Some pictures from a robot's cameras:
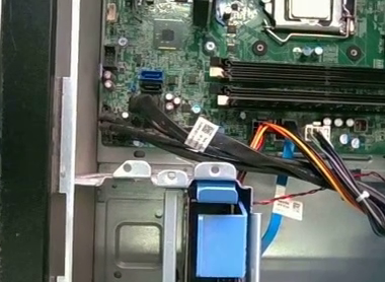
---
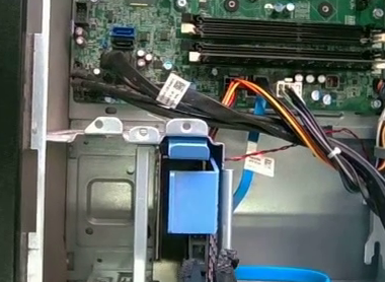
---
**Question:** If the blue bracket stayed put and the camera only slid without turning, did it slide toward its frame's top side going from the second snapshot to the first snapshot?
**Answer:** Yes.

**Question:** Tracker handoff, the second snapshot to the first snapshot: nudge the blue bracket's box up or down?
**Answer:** Down.

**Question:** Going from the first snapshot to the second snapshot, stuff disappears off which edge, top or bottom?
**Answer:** Top.

